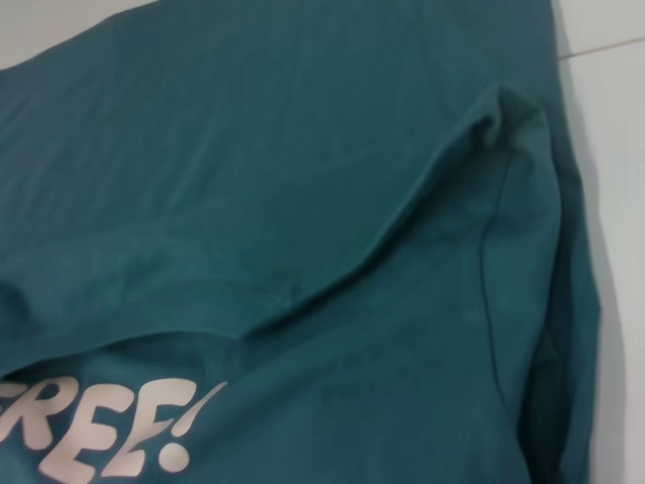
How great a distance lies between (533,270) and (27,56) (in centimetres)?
54.9

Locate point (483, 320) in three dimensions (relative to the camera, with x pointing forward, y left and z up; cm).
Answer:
(26.4, -6.7, -3.3)

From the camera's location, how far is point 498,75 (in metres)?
0.33

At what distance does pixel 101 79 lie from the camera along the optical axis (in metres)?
0.52

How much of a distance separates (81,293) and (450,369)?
0.25 metres

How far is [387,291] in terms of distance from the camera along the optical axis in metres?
0.29

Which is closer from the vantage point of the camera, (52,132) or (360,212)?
(360,212)

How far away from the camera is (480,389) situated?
0.25 m

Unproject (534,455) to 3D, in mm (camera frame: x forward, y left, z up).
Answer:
(230, -77, -79)

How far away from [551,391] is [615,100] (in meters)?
0.14

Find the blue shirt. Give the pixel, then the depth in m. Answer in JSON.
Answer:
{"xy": [302, 152], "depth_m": 0.366}

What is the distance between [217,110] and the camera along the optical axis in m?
0.42

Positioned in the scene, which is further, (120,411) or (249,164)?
(249,164)

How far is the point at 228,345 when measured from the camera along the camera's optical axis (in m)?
0.32

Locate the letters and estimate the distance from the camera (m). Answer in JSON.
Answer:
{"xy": [111, 425], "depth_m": 0.314}

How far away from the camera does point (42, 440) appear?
12.69 inches

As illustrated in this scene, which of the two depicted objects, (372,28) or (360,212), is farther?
(372,28)

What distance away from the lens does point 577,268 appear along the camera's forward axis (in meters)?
0.26

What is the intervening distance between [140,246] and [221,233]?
0.201 feet
